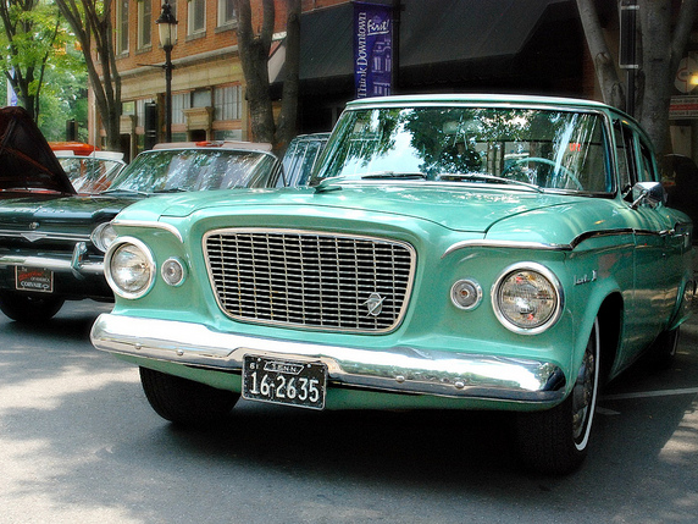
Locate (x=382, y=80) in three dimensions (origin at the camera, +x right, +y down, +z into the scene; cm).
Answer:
(49, -265, 1449)

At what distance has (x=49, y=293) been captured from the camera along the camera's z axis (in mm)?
8018

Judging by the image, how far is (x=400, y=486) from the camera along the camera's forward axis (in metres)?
4.56

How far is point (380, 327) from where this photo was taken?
14.4 feet

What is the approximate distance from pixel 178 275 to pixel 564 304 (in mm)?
1850

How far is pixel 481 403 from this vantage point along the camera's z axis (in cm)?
414

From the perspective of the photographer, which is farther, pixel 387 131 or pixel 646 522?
pixel 387 131

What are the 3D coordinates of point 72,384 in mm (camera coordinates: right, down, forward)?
(-1822, 805, 6580)

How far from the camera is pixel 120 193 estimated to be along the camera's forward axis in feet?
30.2

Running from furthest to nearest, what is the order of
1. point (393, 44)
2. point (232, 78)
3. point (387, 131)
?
point (232, 78) > point (393, 44) > point (387, 131)

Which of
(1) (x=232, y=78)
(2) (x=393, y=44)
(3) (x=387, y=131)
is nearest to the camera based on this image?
(3) (x=387, y=131)

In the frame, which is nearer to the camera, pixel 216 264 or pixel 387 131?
pixel 216 264

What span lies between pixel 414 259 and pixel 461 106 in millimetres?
1832

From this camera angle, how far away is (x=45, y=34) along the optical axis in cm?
2835

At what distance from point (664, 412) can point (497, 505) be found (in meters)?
2.40

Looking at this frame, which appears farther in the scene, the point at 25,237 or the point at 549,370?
the point at 25,237

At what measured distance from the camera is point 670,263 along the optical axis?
6.42 metres

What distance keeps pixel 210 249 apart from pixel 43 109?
64.6m

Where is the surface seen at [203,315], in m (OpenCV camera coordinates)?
(-0.69, 0.26, 4.75)

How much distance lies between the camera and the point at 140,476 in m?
4.62

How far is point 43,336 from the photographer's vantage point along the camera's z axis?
27.7 ft

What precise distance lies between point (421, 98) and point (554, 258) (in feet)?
6.92

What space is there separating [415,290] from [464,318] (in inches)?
9.6
